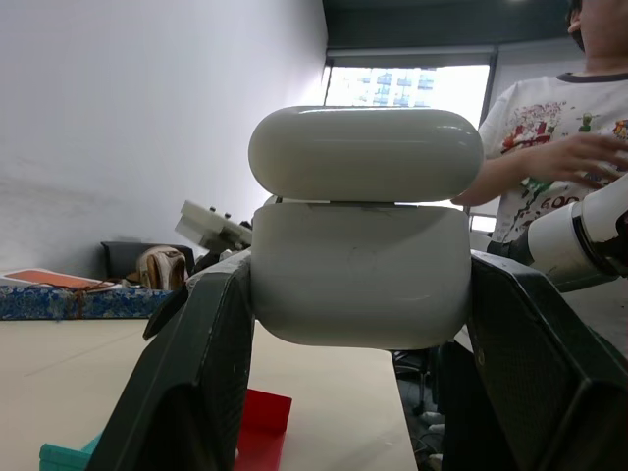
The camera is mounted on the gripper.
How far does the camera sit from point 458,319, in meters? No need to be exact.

0.08 meters

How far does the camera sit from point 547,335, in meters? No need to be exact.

0.06 meters

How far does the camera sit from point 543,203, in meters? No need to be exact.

0.77 meters

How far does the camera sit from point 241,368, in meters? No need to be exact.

0.08 meters

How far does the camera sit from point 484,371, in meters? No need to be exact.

0.08 meters

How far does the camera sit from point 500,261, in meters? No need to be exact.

0.09 meters

